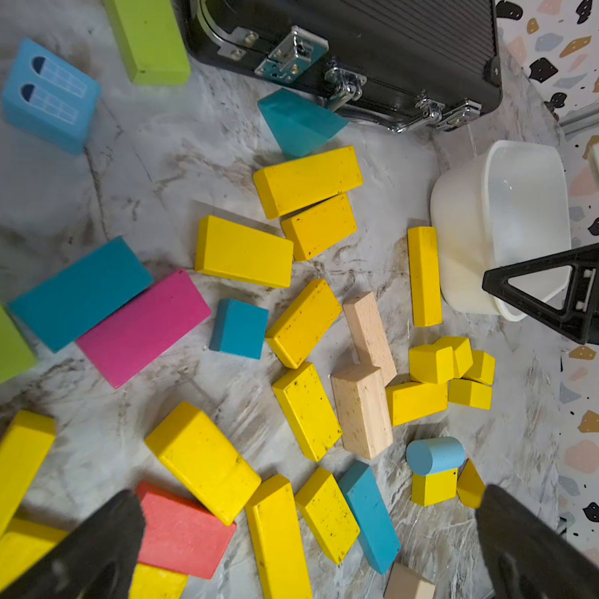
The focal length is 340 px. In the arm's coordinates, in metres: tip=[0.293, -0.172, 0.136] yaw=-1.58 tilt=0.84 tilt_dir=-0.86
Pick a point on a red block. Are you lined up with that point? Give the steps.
Red block: pixel (183, 532)
Spot straight below the gripper: (185, 429)
Offset right in the image ≈ 0.006 m
Offset up in the image ≈ -0.055 m
Image right, in the arm's axes = (cos(yaw), sin(yaw)) = (cos(-1.58), sin(-1.58)) = (-0.009, -1.000)
Image up, in the arm's axes = (-sin(yaw), cos(yaw)) = (1.000, -0.009)
Move = offset right × image right + offset up × image up = 0.006 × (-0.009, -1.000) + (-0.055) × (1.000, -0.009) = (-0.055, -0.006) m
New position = tip + move = (0.293, -0.172) + (-0.055, -0.006) = (0.238, -0.178) m
Distance to move = √((-0.055)² + (-0.006)²) = 0.055 m
Lined up (within 0.02 m)? 0.055 ≥ 0.02, so no
